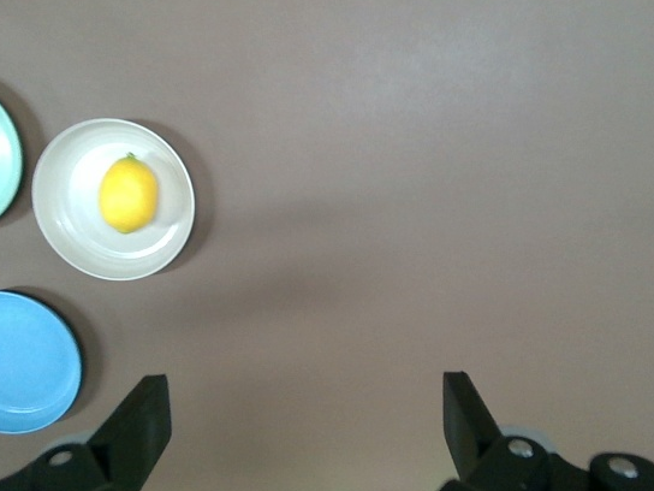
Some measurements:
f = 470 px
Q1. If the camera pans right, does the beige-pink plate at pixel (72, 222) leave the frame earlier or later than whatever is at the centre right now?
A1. earlier

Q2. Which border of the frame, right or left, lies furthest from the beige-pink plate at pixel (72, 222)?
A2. right

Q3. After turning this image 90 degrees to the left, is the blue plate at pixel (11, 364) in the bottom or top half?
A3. bottom

